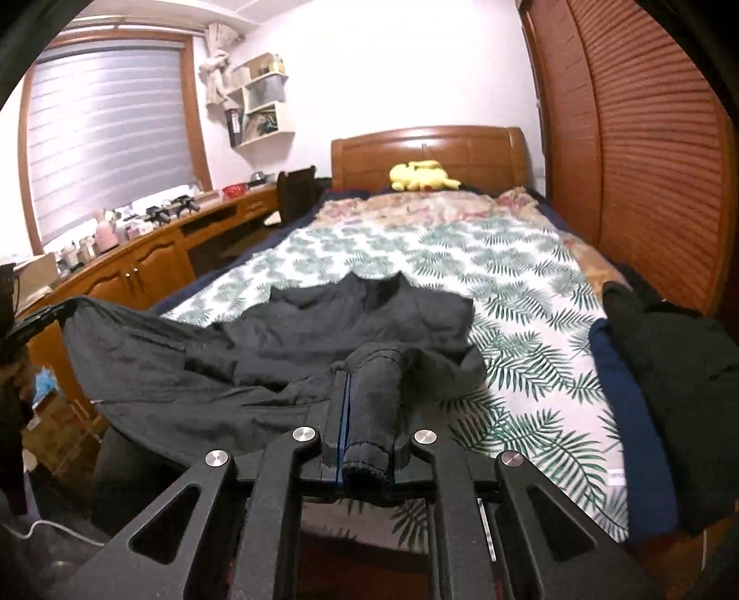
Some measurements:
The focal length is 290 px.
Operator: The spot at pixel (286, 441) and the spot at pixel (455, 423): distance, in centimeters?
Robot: 30.4 cm.
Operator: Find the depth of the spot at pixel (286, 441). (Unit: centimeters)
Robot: 7.6 cm.
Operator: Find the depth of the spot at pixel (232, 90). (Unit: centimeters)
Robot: 176.9 cm.
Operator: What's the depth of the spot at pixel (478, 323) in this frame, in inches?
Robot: 20.4 in.
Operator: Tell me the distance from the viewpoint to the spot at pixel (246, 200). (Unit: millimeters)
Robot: 1818 mm.
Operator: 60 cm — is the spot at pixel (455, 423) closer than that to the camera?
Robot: Yes.
